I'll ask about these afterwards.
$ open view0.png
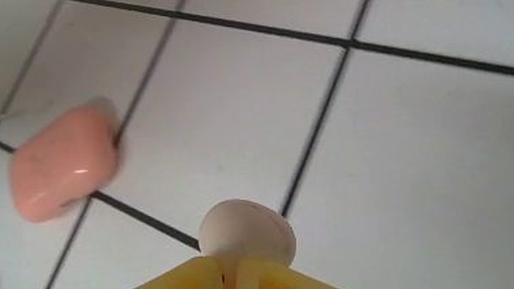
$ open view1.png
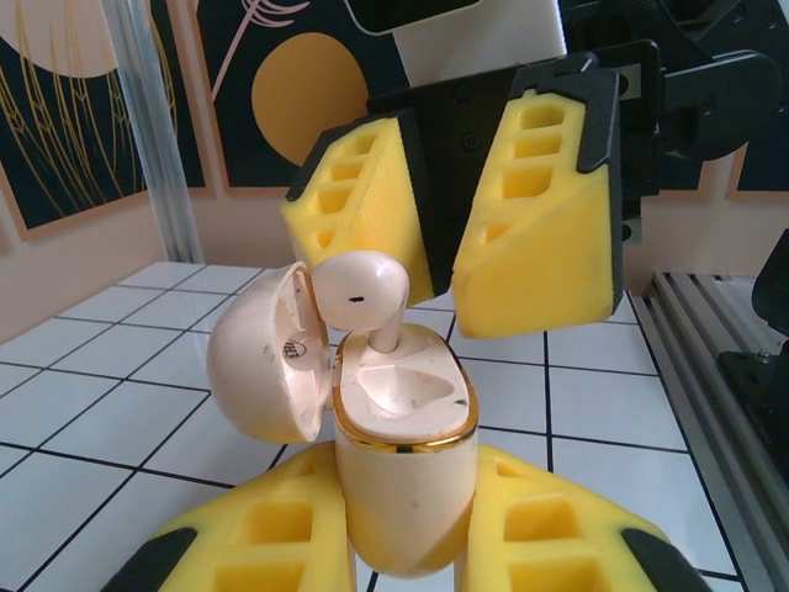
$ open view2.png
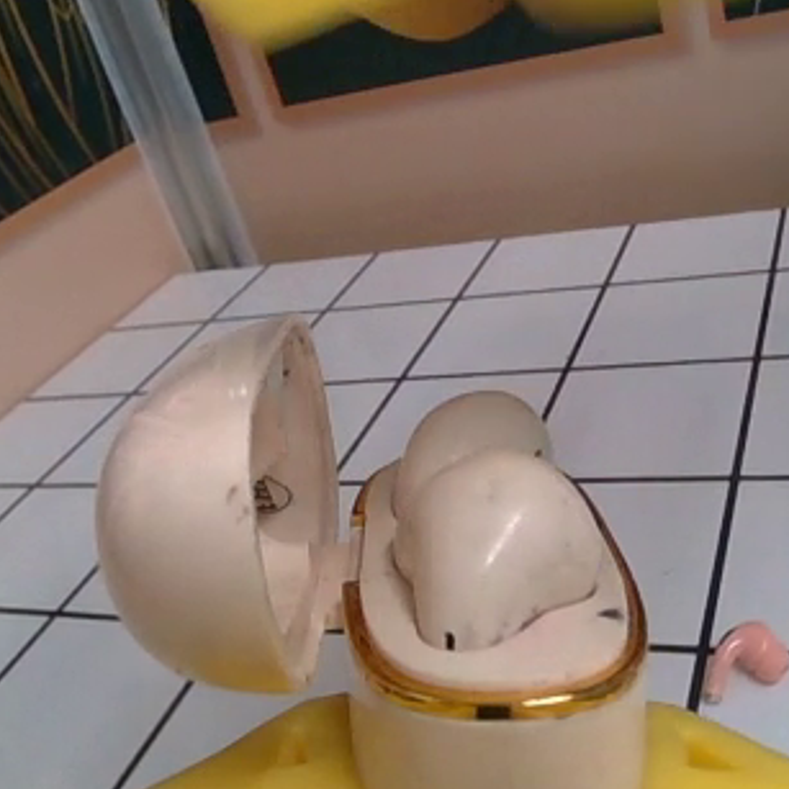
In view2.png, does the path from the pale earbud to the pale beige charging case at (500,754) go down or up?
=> down
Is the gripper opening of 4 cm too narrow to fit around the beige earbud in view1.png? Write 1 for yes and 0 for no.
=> 0
